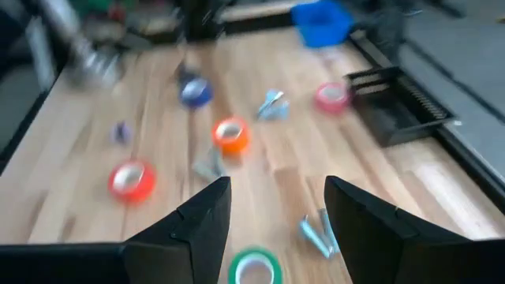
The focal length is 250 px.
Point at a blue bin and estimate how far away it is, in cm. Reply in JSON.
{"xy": [321, 19], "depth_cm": 72.3}
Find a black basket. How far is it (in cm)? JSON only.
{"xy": [402, 113], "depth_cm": 46.3}
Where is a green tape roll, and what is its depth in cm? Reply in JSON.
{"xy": [255, 255], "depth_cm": 29.6}
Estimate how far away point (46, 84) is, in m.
0.60
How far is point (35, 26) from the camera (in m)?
0.56
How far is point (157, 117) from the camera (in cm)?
50.1
